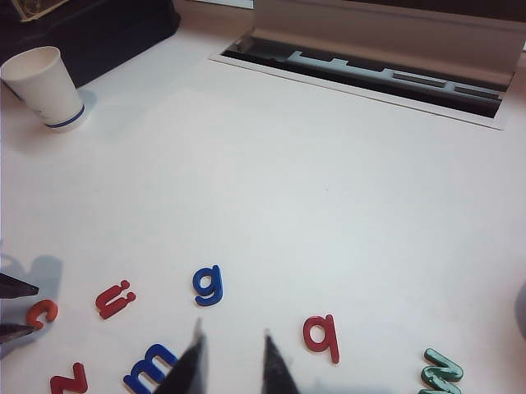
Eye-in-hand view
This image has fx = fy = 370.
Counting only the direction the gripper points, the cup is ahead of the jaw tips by 36.5 centimeters.
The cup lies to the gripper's left.
